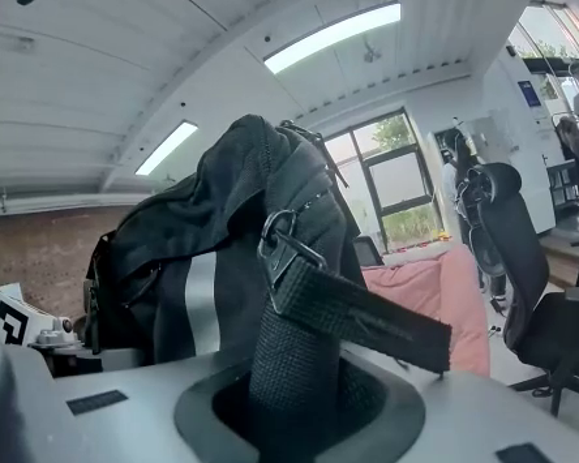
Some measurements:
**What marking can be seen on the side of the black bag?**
It has a light grey stripe on its side.

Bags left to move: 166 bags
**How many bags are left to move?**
There are 166 bags left to move.

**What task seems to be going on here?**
Possibly handling a black bag

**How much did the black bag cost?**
I can't tell the bag's price from the photo.

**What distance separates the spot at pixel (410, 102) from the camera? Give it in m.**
2.33

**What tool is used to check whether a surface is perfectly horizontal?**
A spirit level

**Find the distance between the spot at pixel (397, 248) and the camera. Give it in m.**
2.88

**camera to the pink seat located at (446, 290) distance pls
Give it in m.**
0.58

